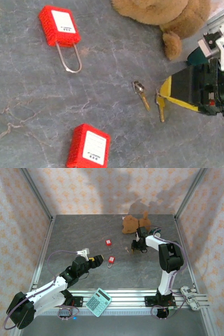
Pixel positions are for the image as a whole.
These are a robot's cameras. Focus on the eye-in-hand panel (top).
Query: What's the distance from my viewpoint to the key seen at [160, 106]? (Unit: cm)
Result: The key seen at [160, 106] sits about 39.3 cm away.
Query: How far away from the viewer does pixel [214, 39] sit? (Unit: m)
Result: I'd say 0.373 m.
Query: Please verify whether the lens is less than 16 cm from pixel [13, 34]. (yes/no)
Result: no
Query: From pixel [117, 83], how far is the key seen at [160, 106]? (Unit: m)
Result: 0.095 m or so.
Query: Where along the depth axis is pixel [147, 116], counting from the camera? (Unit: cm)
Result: Roughly 36.0 cm.
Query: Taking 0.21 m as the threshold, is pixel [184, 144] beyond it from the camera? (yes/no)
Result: yes
